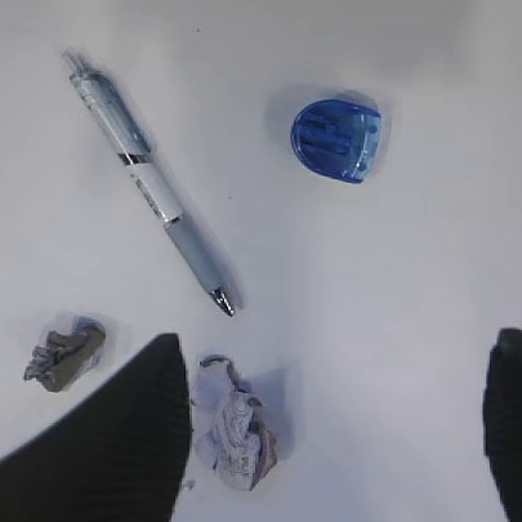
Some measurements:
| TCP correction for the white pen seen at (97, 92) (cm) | left: 10.8 and up: 0.2 |
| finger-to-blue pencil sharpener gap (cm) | 18.7 |
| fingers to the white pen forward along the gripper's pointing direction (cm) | 20.4 |
